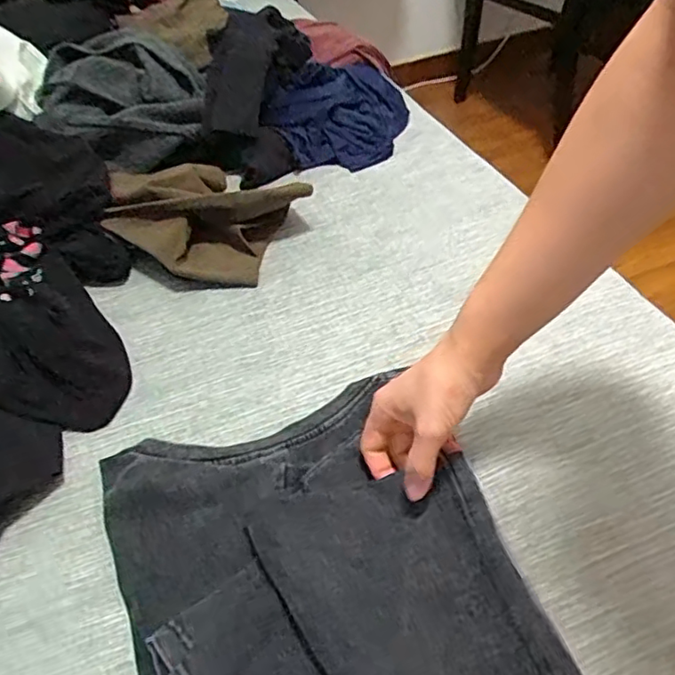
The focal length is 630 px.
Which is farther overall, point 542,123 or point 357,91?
point 542,123

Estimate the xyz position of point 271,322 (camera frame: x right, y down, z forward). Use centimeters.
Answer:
(-6.7, -1.6, 64.6)

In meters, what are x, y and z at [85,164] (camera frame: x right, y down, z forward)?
(-0.311, -0.213, 0.779)

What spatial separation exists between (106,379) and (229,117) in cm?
42.1

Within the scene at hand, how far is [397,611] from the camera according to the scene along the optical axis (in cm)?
41.8

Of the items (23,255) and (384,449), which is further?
(23,255)

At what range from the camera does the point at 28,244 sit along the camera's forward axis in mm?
731

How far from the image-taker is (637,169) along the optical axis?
35.4cm

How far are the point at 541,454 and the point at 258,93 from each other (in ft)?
2.055

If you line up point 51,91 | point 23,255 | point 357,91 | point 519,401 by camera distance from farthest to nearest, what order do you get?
1. point 357,91
2. point 51,91
3. point 23,255
4. point 519,401

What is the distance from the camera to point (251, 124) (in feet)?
2.785

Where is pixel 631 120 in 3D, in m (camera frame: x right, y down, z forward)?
(0.162, -0.119, 0.343)

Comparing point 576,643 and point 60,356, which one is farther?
point 60,356

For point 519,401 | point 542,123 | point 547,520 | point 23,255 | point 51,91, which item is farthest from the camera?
point 542,123

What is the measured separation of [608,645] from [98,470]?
1.313 feet

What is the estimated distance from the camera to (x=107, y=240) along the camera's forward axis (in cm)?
72.8

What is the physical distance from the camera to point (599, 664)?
15.53 inches

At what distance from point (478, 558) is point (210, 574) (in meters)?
0.188

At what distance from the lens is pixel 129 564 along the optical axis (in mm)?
454

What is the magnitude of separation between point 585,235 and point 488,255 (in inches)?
12.06

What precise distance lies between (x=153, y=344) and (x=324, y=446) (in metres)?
0.231

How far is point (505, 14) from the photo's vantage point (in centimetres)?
197.7

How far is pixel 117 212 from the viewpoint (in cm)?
72.9
